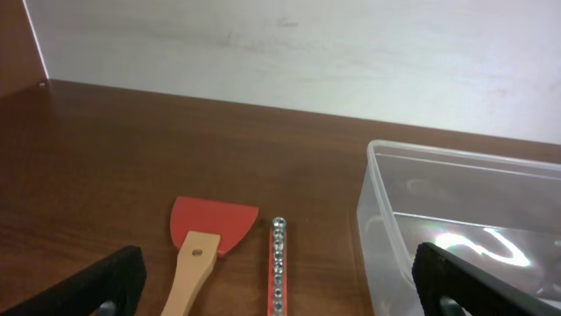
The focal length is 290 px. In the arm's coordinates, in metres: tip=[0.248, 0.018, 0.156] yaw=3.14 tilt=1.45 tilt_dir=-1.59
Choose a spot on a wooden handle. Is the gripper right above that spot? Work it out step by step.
Wooden handle: at (197, 253)
Where the gripper would land: below the picture
Gap right in the picture ≈ -0.063 m
Gap up in the picture ≈ 0.120 m
Picture right, in the arm's axes = (cos(yaw), sin(yaw)) = (cos(3.14), sin(3.14)) = (-1.000, 0.002)
Picture up, in the arm's axes = (-sin(yaw), cos(yaw)) = (-0.002, -1.000)
Move = gap right × picture right + gap up × picture up = -0.063 × (-1.000, 0.002) + 0.120 × (-0.002, -1.000) = (0.063, -0.120) m
Target = tip + move = (0.248, 0.018) + (0.063, -0.120) = (0.311, -0.102) m
Distance to move = √(0.063² + (-0.120)²) = 0.136 m
Lined up (within 0.02 m)? 0.136 ≥ 0.02, so no
